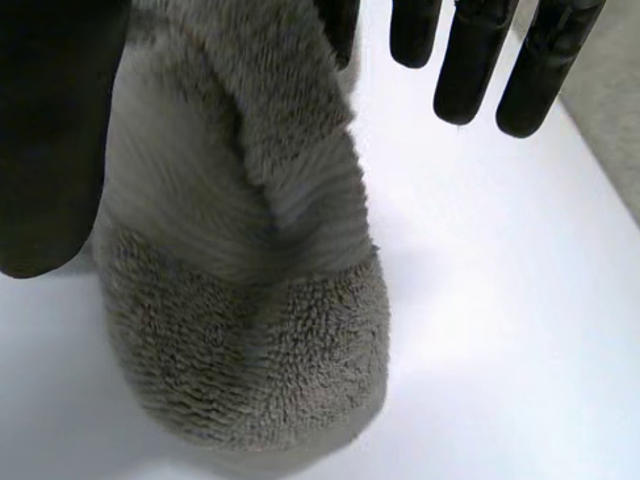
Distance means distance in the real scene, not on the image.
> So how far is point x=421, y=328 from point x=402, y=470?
0.090 m
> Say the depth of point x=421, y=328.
0.351 m
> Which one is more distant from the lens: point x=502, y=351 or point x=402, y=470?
point x=502, y=351
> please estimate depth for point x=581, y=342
0.426 m
